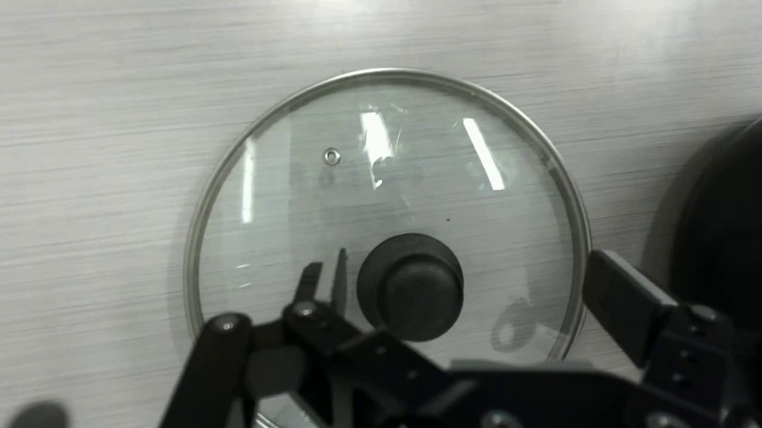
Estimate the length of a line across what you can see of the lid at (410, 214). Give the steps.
True size ~ 24.0 cm
Endpoints: (207, 188), (588, 238)
Apparent size = sqrt((588 - 207)**2 + (238 - 188)**2) = 384 px
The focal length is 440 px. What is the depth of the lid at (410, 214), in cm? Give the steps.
Distance = focal length * true size / apparent size = 440 * 24.0 / 384 = 27.5 cm
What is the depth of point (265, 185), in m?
0.258
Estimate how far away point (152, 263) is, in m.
0.255
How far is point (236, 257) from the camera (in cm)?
26.1
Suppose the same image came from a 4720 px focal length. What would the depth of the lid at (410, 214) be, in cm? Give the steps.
Distance = focal length * true size / apparent size = 4720 * 24.0 / 384 = 295.0 cm
